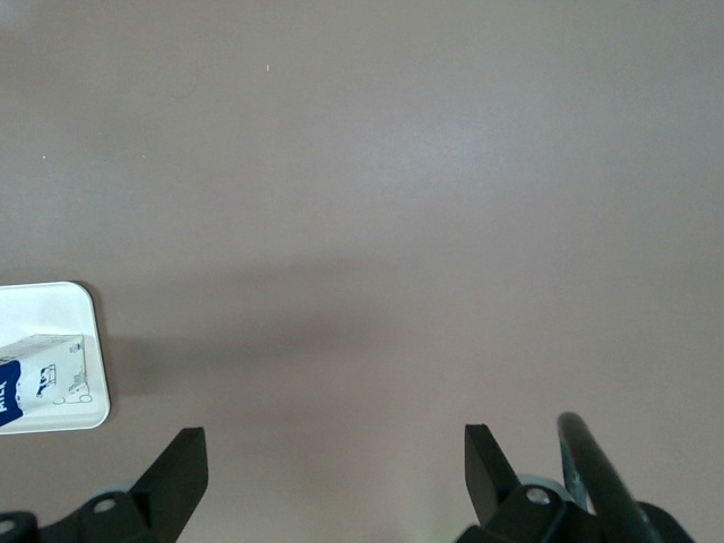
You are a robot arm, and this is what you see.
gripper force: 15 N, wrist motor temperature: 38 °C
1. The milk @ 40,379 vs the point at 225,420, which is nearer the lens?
the milk @ 40,379
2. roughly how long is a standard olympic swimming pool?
50 metres
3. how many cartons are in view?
just one
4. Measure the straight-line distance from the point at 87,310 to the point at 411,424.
49.1 cm
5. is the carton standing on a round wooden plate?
no, it's on a white tray with rounded corners
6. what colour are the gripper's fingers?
black
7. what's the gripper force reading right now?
the gripper force is reading 15 N.
